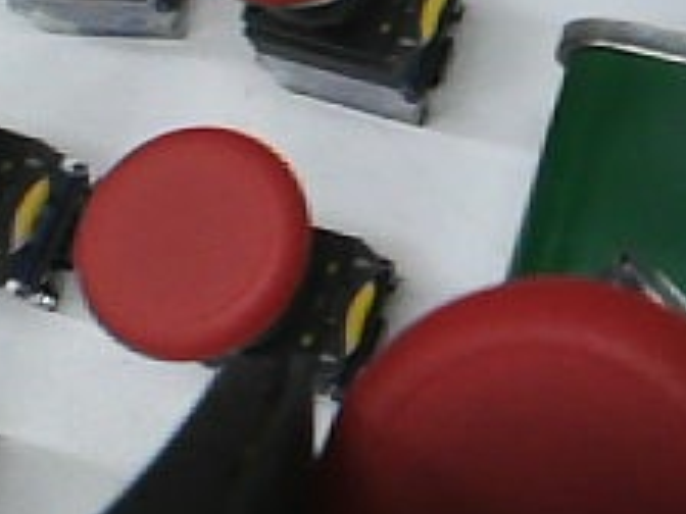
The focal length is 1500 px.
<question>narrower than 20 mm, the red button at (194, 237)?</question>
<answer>nope</answer>
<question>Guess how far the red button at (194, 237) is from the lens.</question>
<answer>about 238 mm</answer>
